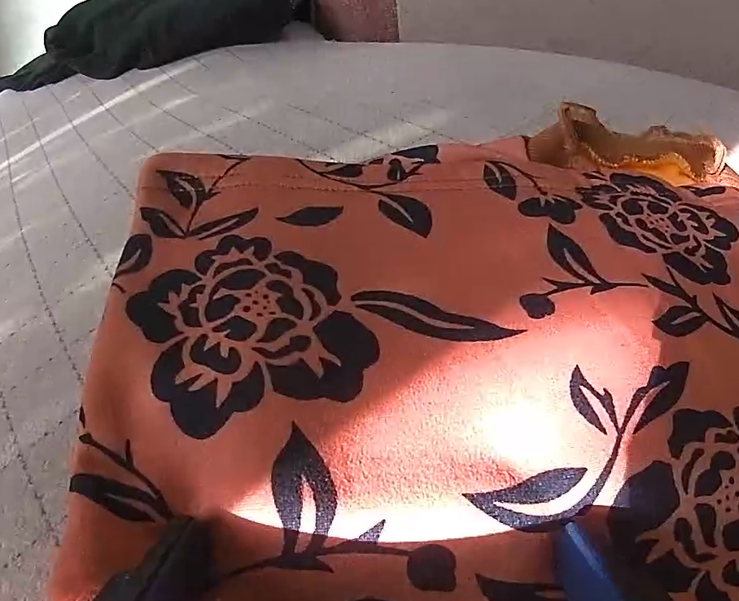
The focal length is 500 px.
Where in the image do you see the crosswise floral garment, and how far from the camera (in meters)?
(501,397), 0.128 meters

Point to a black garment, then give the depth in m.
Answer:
[167, 22], 0.437 m

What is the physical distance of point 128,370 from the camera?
13.5 cm

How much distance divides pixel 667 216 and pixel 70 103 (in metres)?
0.538

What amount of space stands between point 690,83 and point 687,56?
0.078 m

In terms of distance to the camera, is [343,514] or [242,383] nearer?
[343,514]

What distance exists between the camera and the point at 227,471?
11.2 centimetres

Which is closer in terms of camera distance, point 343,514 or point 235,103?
point 343,514

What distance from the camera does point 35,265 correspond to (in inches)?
8.99

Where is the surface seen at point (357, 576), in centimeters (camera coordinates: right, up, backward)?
(-0.3, -5.8, -9.5)

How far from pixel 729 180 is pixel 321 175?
248 millimetres

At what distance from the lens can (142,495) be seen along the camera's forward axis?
0.107 metres

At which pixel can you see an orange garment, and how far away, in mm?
[460,397], 128 mm

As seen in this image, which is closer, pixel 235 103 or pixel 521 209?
pixel 521 209

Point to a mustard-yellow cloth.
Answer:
(638, 150)

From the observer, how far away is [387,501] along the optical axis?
10.8 cm

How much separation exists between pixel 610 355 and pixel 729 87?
25.01 inches

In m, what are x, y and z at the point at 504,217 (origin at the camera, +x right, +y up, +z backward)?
(0.052, 0.033, -0.189)

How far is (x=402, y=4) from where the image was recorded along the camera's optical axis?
0.513 metres

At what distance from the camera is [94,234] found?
24.2cm

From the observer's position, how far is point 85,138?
360mm
